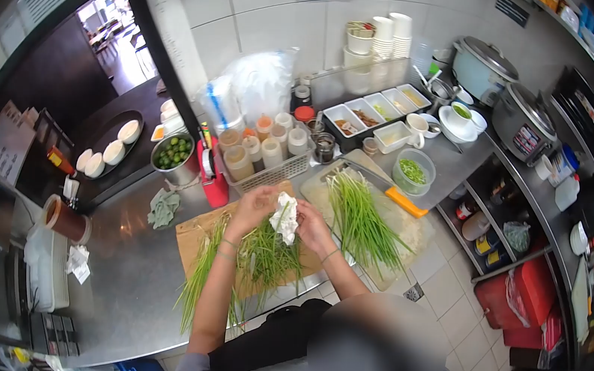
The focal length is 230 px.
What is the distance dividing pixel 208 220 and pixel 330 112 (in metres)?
0.530

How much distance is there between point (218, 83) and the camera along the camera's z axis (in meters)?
0.551

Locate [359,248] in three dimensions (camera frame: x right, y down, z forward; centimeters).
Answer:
(16.7, 16.7, 57.9)

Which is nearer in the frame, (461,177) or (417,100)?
(461,177)

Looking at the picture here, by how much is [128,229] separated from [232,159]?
0.484 meters

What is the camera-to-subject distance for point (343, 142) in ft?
2.418

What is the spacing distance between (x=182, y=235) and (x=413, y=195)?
728 mm

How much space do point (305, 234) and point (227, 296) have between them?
21.8cm

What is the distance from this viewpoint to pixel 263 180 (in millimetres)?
633

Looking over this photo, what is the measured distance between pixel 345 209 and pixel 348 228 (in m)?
0.054

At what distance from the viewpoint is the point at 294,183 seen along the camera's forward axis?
2.281 feet

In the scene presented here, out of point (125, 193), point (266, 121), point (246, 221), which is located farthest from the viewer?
point (125, 193)

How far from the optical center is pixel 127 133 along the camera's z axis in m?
0.733

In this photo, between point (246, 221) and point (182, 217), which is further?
point (182, 217)

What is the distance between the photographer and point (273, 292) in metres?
0.542

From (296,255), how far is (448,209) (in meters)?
1.369

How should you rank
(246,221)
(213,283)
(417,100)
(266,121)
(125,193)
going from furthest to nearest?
(417,100), (125,193), (266,121), (246,221), (213,283)

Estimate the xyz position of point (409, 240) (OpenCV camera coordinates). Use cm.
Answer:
(32.5, 15.4, 59.4)

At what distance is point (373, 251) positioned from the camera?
569 mm

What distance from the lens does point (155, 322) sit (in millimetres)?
491

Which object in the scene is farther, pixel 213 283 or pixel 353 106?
pixel 353 106

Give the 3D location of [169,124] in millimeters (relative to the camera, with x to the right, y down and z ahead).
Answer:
(-443, -217, 696)

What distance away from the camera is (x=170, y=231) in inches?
24.90
